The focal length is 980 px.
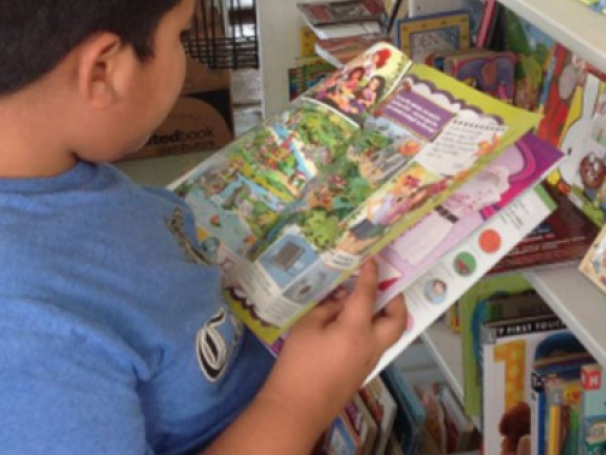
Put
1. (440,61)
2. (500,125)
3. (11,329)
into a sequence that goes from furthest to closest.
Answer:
(440,61) > (500,125) > (11,329)

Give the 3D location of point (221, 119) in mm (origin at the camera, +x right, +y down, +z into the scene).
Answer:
(-302, -404, 3645)

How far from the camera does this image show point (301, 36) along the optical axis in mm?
2667

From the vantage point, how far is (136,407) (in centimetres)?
75

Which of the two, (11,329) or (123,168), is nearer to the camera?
(11,329)

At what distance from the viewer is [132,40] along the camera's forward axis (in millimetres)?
755

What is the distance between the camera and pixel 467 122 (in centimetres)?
105

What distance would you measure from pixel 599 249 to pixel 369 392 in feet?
2.91

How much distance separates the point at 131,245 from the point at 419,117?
41 cm

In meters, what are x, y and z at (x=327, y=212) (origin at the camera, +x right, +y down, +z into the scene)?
(0.03, -0.02, 1.08)

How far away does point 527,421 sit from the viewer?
1490mm

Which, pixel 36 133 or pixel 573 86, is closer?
pixel 36 133

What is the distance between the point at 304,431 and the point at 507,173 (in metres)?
0.34

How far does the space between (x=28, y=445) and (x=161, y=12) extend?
1.14ft

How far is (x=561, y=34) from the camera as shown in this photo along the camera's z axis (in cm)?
105

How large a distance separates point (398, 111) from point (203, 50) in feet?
9.56

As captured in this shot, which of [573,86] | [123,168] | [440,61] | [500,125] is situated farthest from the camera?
[123,168]

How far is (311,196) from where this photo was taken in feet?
3.66

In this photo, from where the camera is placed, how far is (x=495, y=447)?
1495mm

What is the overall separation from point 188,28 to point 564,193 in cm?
75

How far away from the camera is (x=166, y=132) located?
366 cm

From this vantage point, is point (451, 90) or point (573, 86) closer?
point (451, 90)

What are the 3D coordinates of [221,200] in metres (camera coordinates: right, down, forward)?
(-0.10, -0.03, 1.17)
